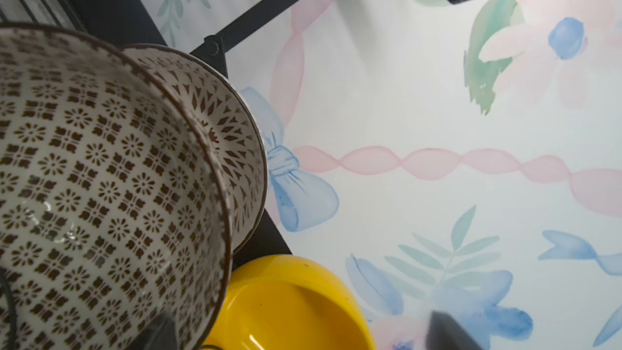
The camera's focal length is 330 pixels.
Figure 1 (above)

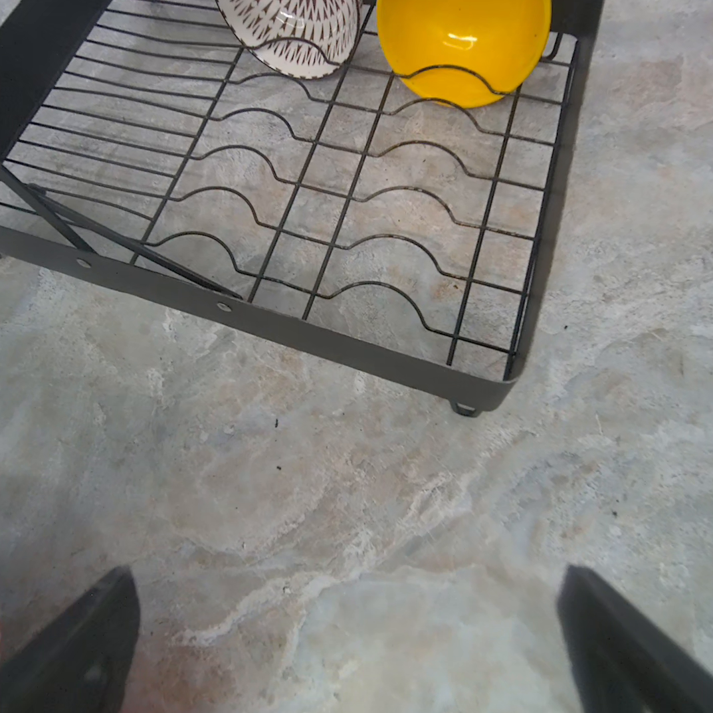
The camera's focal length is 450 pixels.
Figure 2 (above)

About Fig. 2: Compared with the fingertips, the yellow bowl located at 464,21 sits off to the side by 8.4 centimetres to the right.
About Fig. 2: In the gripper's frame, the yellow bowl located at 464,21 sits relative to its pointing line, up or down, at 13.2 centimetres up.
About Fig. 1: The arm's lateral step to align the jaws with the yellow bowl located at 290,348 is 0.6 centimetres to the left.
